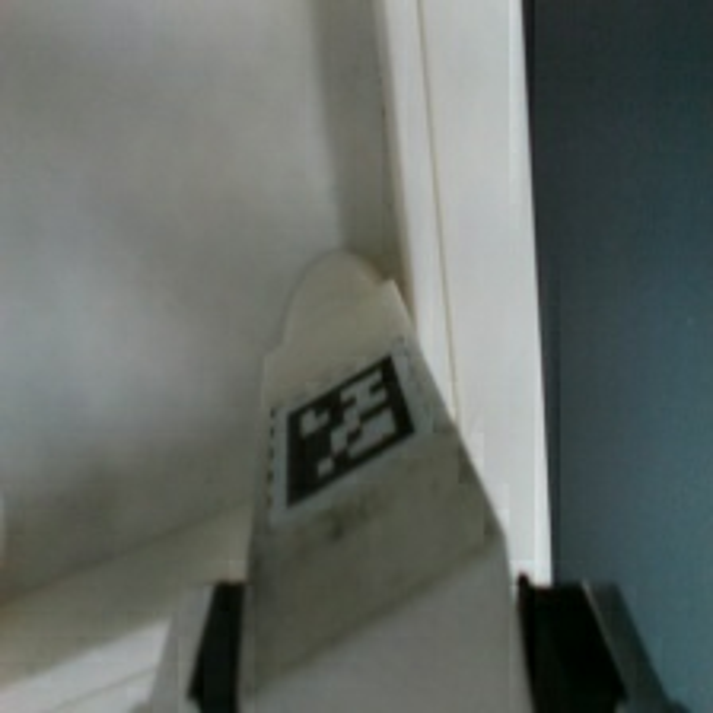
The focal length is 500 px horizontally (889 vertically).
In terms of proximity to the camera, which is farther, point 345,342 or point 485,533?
point 345,342

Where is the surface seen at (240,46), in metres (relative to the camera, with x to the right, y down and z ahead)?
(-0.031, -0.043, 0.128)

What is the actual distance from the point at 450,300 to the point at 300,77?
5.1 centimetres

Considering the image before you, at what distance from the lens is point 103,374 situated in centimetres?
14.0

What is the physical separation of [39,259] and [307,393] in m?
0.080

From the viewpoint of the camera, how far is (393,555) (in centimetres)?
7.1

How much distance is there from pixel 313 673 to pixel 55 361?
108mm

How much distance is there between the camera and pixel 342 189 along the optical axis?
0.448 feet

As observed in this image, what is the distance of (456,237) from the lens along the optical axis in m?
0.116

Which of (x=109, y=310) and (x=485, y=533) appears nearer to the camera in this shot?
(x=485, y=533)

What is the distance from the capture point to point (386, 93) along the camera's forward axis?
0.370 ft

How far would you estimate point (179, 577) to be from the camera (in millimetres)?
133

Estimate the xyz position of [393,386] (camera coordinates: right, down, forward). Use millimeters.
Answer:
(6, 4, 97)

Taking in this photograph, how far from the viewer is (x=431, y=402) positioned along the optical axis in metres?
0.091

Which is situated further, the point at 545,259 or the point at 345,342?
the point at 545,259

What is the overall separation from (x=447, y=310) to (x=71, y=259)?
3.87 inches

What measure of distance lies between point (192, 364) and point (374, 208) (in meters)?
0.056

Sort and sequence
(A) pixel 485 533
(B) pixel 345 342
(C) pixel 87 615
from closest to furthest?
(A) pixel 485 533
(B) pixel 345 342
(C) pixel 87 615

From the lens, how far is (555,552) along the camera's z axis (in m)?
0.169

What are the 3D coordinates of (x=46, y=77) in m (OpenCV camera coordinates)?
(-0.078, -0.038, 0.124)

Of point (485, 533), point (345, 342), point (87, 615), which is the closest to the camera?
point (485, 533)

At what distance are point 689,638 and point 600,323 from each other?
0.271ft

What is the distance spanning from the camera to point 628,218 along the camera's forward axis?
15.0 cm
